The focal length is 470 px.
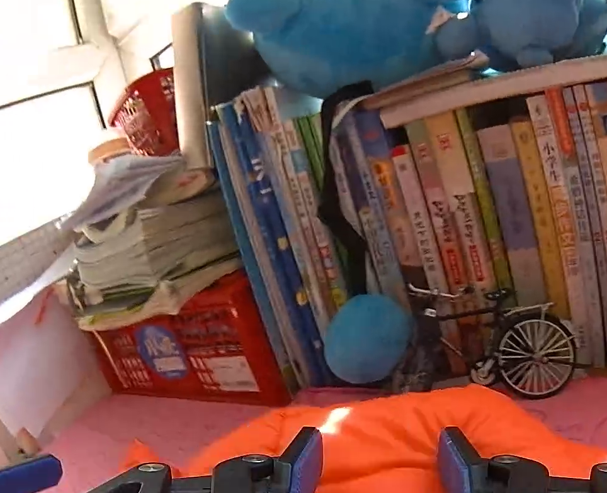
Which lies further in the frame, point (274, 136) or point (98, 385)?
point (98, 385)

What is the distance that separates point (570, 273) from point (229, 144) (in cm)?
30.2

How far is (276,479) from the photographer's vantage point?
92 mm

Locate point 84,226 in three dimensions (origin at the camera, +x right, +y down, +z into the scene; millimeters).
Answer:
(-275, -35, 548)

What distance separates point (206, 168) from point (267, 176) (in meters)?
0.070

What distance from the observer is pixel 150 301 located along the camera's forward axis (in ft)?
1.271

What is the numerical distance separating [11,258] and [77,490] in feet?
1.196

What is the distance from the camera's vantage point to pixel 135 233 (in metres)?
0.419

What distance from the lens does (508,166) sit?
1.116 feet

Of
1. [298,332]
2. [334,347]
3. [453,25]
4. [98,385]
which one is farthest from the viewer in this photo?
[98,385]

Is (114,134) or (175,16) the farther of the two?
(114,134)

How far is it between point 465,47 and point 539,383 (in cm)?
26.4

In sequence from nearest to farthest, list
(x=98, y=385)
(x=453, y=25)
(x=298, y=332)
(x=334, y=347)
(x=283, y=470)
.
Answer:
(x=283, y=470) → (x=453, y=25) → (x=334, y=347) → (x=298, y=332) → (x=98, y=385)

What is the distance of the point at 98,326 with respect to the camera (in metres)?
0.465

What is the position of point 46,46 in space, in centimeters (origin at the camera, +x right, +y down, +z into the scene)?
(-46.1, -36.7, 68.9)

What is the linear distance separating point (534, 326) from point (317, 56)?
273mm

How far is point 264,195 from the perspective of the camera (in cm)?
39.8

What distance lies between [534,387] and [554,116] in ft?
0.670

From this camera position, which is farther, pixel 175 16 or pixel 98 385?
pixel 98 385

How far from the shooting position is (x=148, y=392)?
0.602 meters

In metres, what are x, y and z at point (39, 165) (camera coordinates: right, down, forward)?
(-0.431, -0.146, 0.676)

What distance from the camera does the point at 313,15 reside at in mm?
338

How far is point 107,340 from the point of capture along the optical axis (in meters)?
0.615
